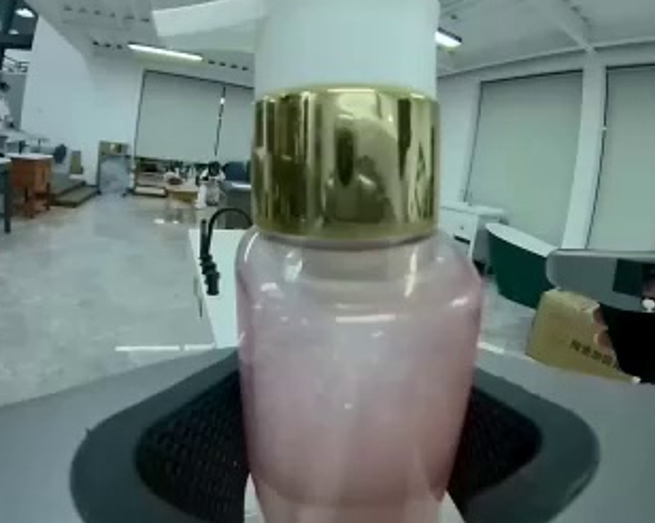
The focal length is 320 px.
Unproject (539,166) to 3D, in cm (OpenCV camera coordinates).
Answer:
(254.1, -104.4, 327.0)

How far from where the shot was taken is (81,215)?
3780 millimetres

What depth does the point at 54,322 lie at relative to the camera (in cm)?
162.6

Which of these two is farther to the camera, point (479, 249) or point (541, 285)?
point (479, 249)

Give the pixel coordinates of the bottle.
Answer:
(358,430)

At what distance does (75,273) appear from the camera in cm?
226.3

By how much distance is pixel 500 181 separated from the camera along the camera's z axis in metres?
3.755

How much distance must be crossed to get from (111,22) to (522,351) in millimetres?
6368

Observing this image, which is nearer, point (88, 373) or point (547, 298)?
point (88, 373)

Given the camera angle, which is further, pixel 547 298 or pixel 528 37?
pixel 528 37

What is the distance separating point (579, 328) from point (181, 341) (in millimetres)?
2404

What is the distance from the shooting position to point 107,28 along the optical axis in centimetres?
345.6

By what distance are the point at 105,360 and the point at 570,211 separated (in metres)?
4.143

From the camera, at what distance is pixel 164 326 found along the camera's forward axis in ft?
6.302

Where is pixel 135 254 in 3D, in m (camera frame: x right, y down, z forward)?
(-1.901, -0.016, 2.952)

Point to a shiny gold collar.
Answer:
(345,162)

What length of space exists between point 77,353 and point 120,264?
4.554 ft

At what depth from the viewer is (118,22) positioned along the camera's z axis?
3.481 m

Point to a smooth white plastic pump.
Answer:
(339, 30)

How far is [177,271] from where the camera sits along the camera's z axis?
277.4 centimetres
